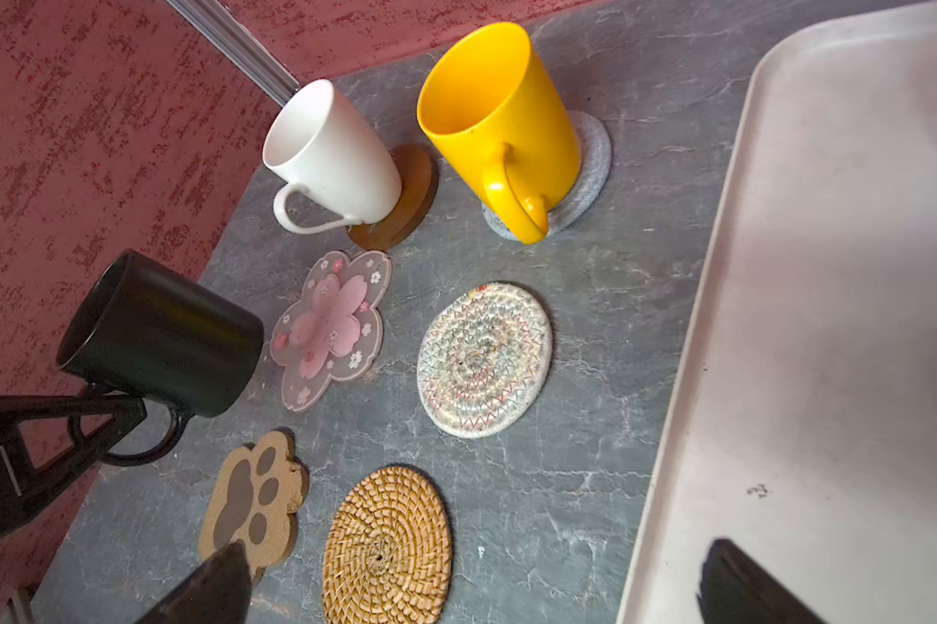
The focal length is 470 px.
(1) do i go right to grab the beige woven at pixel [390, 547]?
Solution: no
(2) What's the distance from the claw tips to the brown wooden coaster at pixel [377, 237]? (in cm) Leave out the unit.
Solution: 37
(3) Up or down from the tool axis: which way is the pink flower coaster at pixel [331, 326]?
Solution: down
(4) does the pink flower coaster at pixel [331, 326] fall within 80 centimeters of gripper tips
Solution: yes
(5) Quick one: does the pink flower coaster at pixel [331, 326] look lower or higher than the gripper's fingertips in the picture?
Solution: higher
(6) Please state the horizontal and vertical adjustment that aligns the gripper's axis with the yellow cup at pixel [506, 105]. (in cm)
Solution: right 2 / up 6
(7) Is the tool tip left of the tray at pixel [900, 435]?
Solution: yes
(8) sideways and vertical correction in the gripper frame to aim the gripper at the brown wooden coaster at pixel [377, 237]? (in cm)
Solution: left 8 / down 5
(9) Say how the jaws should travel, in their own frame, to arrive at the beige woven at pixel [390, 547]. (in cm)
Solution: left 5 / down 18 / forward 14
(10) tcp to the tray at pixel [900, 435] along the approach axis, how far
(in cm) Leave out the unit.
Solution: 9
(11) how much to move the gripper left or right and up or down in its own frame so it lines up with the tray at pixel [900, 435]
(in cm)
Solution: right 18 / down 4
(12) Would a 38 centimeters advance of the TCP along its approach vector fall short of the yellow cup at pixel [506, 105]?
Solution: no
